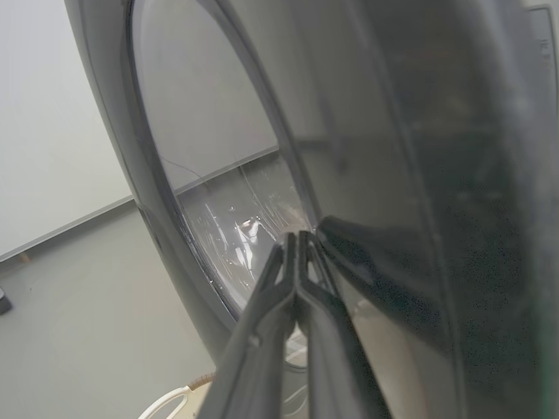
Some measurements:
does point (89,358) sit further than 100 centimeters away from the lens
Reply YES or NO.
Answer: NO.
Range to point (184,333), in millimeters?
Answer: About 780 millimeters.
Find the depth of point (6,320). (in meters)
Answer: About 0.877 meters.
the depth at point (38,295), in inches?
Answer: About 37.4 inches.
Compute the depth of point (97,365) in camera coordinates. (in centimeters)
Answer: About 72.7 centimeters.
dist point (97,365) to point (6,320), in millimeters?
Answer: About 358 millimeters.
